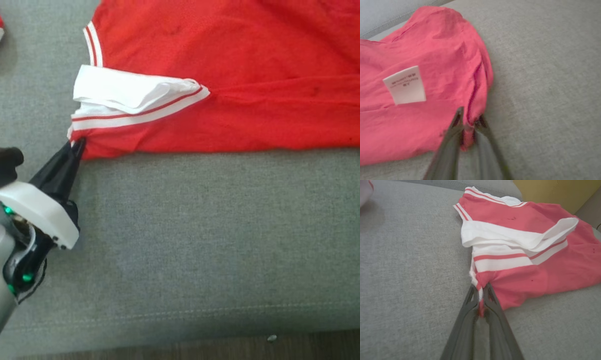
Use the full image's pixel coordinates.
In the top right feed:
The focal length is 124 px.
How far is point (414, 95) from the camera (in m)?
0.105
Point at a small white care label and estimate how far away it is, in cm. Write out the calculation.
Pixel: (405, 84)
Edges: (389, 91), (422, 82)
Span in the image = sqrt((422 - 389)^2 + (91 - 82)^2) = 34 px
Physical span: about 2.7 cm
Depth = focal length * physical span / span in the image = 124 * 2.7 / 34 = 9.8 cm
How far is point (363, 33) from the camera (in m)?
0.405
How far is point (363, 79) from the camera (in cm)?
14.3
